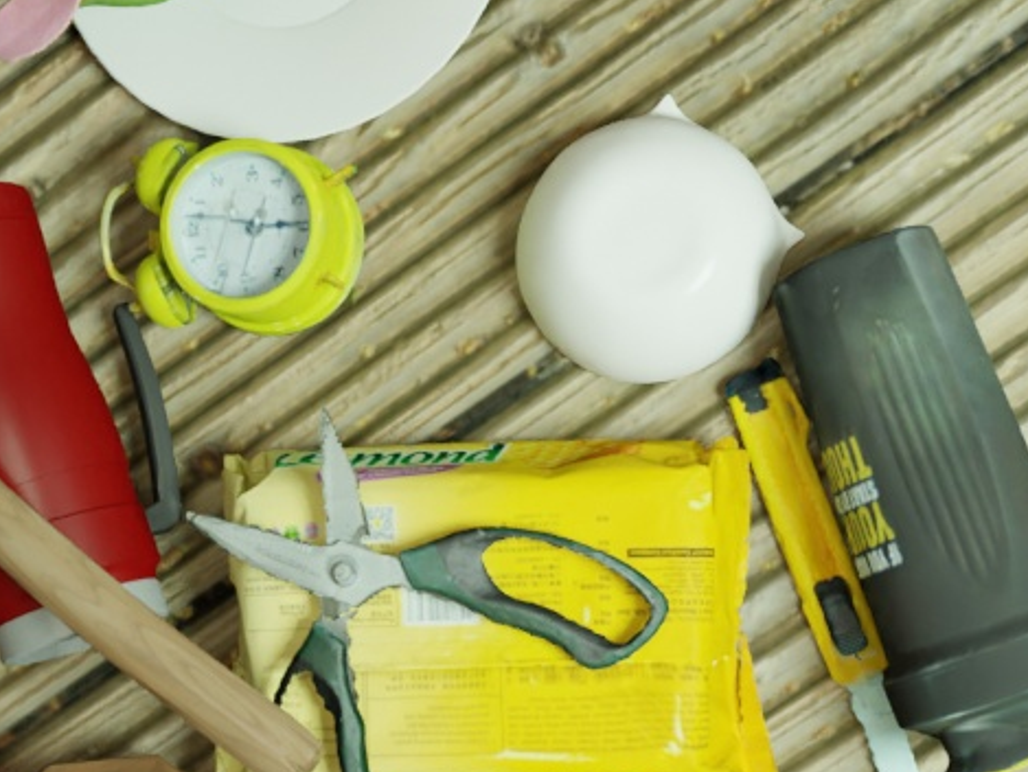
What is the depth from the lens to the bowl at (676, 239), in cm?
85.6
